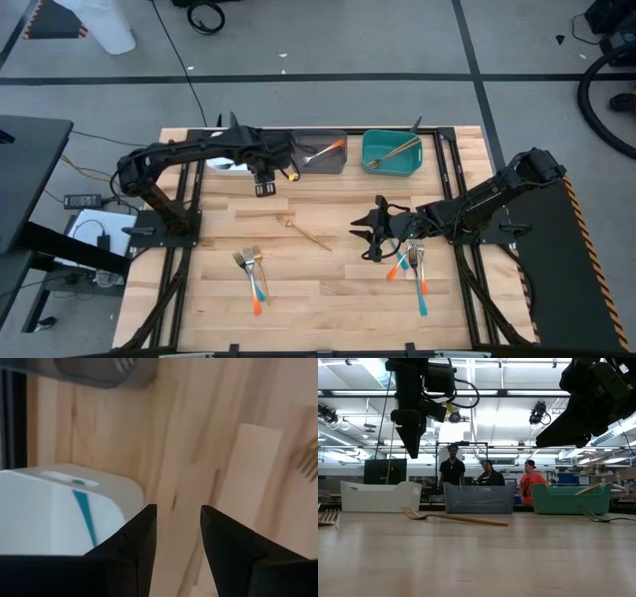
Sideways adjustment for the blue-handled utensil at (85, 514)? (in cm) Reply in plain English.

To be in line with the blue-handled utensil at (85, 514), the fingertips should slide 11.1cm left.

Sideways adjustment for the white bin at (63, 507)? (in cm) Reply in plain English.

To be in line with the white bin at (63, 507), the fingertips should slide 14.3cm left.

